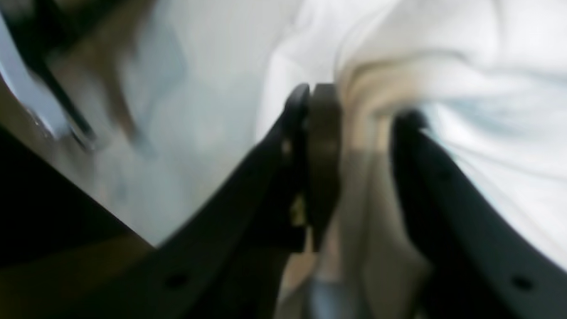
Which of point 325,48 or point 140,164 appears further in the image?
point 140,164

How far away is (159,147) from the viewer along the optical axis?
30.2cm

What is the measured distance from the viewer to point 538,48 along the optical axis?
13.2cm

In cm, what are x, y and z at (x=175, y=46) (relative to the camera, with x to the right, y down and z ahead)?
(-7.4, -8.0, 28.7)

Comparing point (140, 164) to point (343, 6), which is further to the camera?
point (140, 164)

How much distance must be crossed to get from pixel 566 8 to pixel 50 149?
1.314ft

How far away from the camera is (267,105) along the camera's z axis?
0.23 meters

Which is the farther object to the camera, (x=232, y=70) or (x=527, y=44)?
(x=232, y=70)

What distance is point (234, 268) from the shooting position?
67mm

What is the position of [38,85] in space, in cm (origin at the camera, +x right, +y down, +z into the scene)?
(-13.8, -4.3, 24.8)

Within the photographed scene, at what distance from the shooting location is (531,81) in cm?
13.6

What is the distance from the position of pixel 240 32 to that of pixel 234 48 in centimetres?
1.1

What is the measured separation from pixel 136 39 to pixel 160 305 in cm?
29.0

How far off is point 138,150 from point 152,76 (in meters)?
0.06

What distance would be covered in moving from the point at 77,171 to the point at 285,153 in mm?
317

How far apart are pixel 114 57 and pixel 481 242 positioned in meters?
0.32

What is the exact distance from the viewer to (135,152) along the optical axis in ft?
1.04

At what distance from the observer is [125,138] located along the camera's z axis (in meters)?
0.32

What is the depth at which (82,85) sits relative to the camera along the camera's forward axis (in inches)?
13.84

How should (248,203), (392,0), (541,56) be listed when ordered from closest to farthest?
(248,203), (541,56), (392,0)

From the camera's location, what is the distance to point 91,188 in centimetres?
35.1

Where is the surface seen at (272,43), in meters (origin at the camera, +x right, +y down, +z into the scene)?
(-0.005, -0.070, 0.239)

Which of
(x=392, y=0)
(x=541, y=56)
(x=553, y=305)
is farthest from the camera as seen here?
(x=392, y=0)
